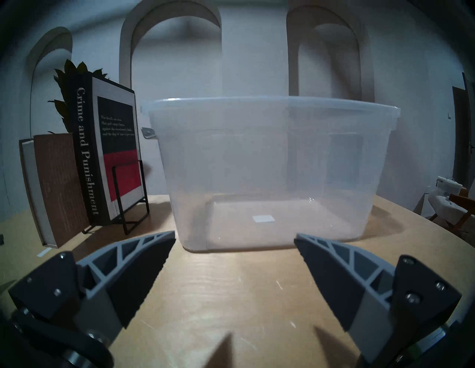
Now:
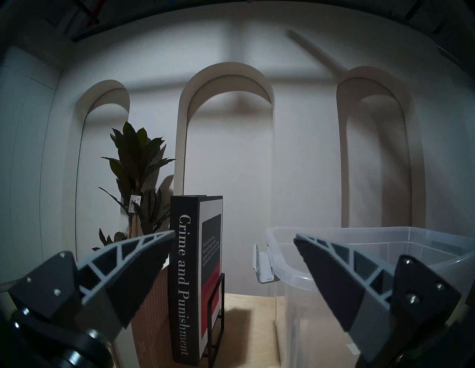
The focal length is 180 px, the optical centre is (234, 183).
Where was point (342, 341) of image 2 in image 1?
[196, 166]
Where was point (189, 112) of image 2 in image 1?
[134, 40]
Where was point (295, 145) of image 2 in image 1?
[243, 69]
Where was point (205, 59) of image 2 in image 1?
out of view
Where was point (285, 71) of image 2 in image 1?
out of view
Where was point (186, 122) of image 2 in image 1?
[130, 50]
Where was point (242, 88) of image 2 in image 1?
[189, 12]
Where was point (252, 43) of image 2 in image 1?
out of view
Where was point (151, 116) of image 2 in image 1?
[92, 51]
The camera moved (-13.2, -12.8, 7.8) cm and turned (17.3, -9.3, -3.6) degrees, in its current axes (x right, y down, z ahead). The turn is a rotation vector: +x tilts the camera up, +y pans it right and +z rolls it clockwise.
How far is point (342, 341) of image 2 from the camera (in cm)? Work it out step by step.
Match in image 1: (196, 166)
Lens distortion: too large to triangulate
Depth by eye ≈ 16.0 cm
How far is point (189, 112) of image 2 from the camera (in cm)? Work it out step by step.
Match in image 1: (134, 40)
Lens distortion: too large to triangulate
Depth by eye ≈ 165.7 cm
